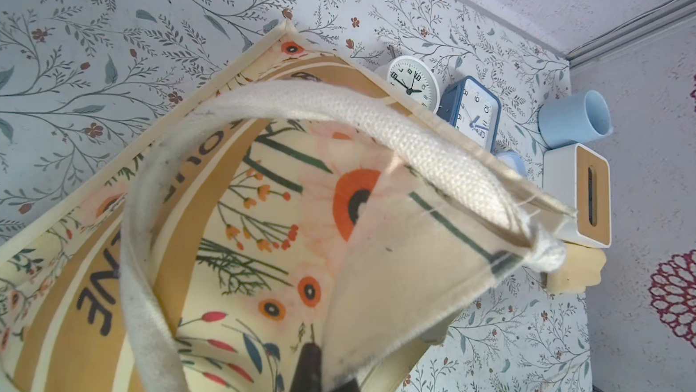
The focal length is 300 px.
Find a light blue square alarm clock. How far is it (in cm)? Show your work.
Position in the image: (470, 105)
Opposite edges: (445, 89), (498, 126)
Size in pixels = sqrt((498 - 445)^2 + (126 - 89)^2) = 65 px
Real size: about 11.0 cm
Distance from the camera = focal length * real size / size in pixels = 300 * 11.0 / 65 = 50.8 cm
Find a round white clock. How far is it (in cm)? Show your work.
Position in the image: (408, 74)
Opposite edges: (390, 62), (440, 94)
Size in pixels = sqrt((440 - 390)^2 + (94 - 62)^2) = 59 px
Real size: about 9.2 cm
Distance from the camera = focal length * real size / size in pixels = 300 * 9.2 / 59 = 46.8 cm
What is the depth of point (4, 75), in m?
0.293
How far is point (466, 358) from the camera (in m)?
0.473
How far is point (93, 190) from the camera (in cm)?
29.9
